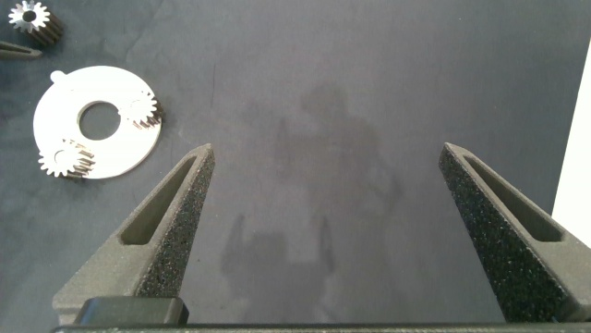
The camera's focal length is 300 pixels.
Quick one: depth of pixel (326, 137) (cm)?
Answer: The camera is separated from pixel (326, 137) by 38.8 centimetres.
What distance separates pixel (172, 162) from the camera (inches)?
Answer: Seen from the camera, pixel (172, 162) lies at a depth of 14.2 inches.
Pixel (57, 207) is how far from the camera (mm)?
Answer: In this image, the depth of pixel (57, 207) is roughly 339 millimetres.
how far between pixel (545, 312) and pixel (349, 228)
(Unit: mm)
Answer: In the real scene, pixel (545, 312) and pixel (349, 228) are separated by 302 millimetres, point to point.
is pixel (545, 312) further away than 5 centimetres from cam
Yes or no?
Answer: yes
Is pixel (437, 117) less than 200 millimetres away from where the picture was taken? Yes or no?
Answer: no
